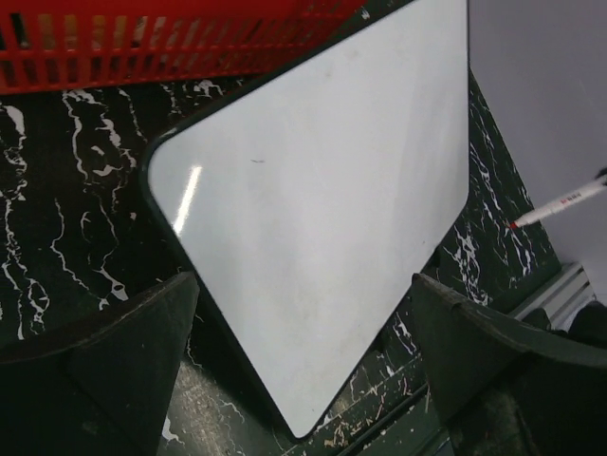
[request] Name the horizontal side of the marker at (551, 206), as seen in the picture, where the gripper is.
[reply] left
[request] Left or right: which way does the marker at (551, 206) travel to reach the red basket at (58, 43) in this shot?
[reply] left
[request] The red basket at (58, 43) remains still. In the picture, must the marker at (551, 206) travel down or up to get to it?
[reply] up
